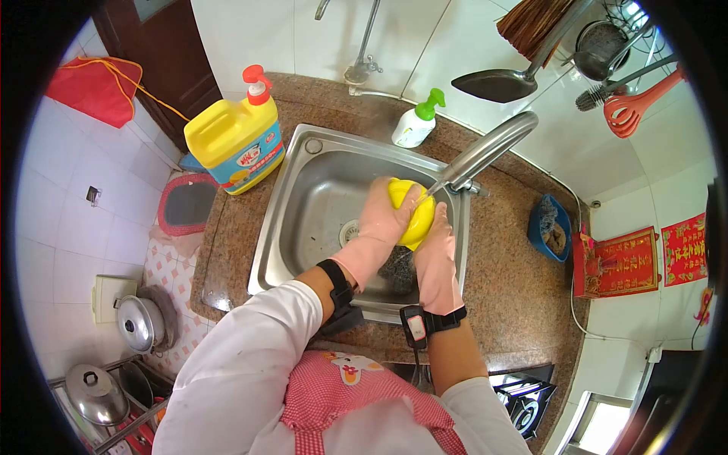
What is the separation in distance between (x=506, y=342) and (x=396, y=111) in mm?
654

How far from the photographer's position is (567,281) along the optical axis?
590 mm

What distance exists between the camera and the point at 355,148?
1.650 feet

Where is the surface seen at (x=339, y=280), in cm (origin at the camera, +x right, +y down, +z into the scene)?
(-4.2, 5.8, 30.9)

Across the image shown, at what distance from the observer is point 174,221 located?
3.454ft

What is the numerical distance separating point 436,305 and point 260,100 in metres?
0.398

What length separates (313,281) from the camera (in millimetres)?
293

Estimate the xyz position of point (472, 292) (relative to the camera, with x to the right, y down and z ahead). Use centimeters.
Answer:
(24.2, 12.9, 49.9)

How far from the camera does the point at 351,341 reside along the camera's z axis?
424mm

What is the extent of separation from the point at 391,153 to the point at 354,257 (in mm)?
309

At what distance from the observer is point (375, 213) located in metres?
0.373

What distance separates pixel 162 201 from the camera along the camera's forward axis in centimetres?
104.3

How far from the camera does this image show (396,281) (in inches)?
23.69

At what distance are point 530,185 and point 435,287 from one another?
54.6cm

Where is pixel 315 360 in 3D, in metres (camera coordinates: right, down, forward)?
(-0.070, 0.159, 0.263)

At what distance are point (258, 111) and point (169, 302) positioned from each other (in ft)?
4.484

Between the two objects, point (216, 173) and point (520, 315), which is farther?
point (520, 315)

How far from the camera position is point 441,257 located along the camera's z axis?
350mm

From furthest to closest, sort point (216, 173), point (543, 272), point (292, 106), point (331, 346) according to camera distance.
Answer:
1. point (543, 272)
2. point (292, 106)
3. point (331, 346)
4. point (216, 173)

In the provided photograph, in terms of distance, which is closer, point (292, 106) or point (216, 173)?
point (216, 173)

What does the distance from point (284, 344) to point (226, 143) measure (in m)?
0.279

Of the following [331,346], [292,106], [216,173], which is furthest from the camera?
[292,106]
